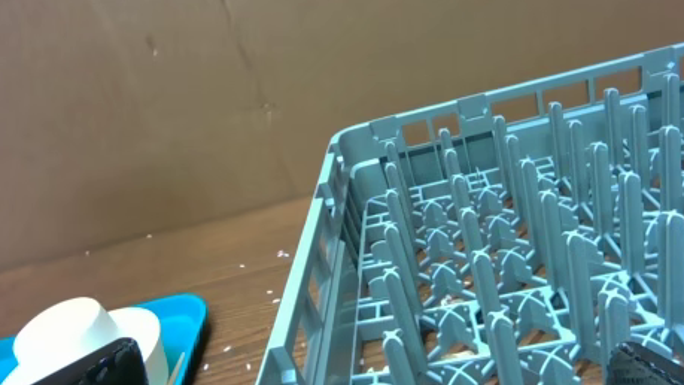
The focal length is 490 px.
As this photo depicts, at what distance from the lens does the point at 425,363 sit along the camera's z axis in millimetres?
322

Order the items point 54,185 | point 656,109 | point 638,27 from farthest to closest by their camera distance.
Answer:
point 54,185 → point 638,27 → point 656,109

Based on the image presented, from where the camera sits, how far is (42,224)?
0.699 m

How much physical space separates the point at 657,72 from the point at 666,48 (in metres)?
0.023

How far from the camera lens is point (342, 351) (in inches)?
12.59

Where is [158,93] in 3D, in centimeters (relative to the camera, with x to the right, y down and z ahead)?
(-22.1, -12.0, 60.0)

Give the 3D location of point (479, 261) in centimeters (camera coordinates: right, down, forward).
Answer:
(8.6, 4.4, 29.9)

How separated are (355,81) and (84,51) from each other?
1.046ft

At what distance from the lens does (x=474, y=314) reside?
1.165 feet

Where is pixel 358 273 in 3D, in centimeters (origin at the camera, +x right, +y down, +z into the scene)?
(1.5, 7.2, 42.7)

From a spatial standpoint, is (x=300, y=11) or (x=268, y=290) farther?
(x=300, y=11)

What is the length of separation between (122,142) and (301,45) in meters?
0.265

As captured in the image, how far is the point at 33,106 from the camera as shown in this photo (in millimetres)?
619

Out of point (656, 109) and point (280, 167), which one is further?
point (280, 167)

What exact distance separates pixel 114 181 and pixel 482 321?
0.522 meters

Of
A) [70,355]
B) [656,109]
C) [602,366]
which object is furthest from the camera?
[656,109]

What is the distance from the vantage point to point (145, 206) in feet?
2.221

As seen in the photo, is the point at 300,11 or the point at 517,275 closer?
the point at 517,275

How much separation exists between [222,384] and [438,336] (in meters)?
0.171

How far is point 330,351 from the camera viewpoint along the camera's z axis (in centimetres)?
28.6

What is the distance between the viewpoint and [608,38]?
540mm

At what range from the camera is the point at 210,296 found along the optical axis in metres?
0.499

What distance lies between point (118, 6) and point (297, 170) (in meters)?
0.277
